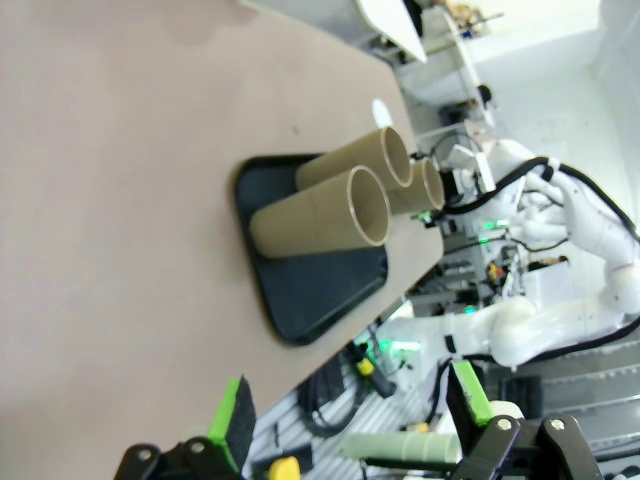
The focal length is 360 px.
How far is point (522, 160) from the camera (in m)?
0.69
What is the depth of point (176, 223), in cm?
36.8
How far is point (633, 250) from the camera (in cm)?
58.7
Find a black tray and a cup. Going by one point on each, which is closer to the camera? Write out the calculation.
Black tray: pixel (310, 290), depth: about 52.2 cm
Cup: pixel (341, 214), depth: about 35.3 cm
Compare the depths: 35.3 < 52.2
Answer: cup
